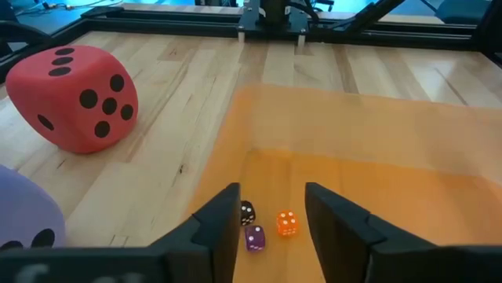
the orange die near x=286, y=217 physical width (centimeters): 1.5
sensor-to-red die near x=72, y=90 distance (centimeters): 20.8
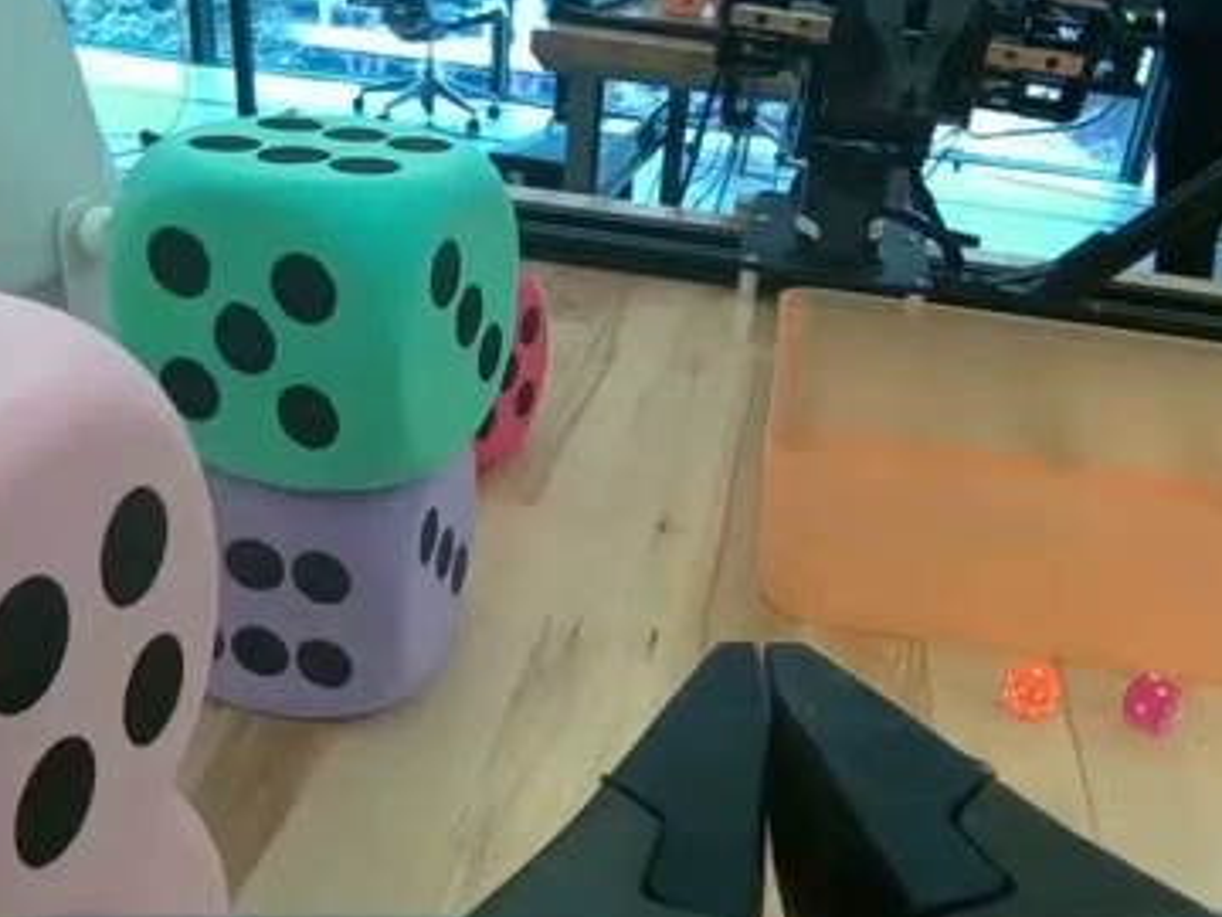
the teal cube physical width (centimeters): 10.1
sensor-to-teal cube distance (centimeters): 24.7
